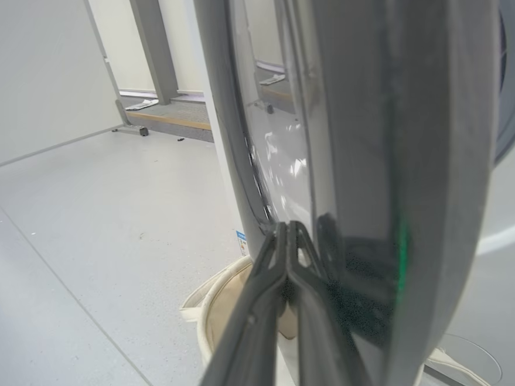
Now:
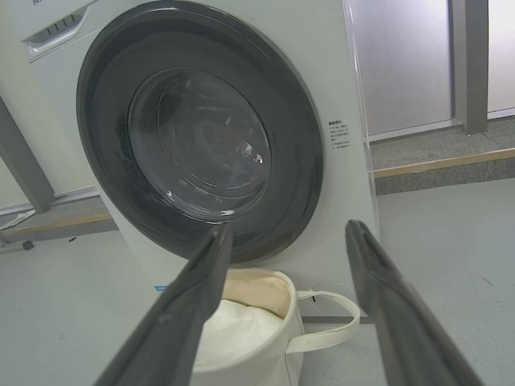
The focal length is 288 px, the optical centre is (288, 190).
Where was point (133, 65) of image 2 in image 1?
out of view
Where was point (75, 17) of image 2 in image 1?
out of view
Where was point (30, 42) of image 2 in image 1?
out of view
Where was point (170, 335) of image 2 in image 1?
on the gripper
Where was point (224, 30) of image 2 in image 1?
out of view
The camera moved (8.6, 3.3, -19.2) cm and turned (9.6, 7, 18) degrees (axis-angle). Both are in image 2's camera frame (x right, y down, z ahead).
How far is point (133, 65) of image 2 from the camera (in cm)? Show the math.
Match in image 1: out of view, so can't triangulate
Depth by eye: about 47.9 cm
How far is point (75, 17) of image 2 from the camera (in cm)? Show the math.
Match in image 1: out of view, so can't triangulate
Depth by eye: about 48.7 cm
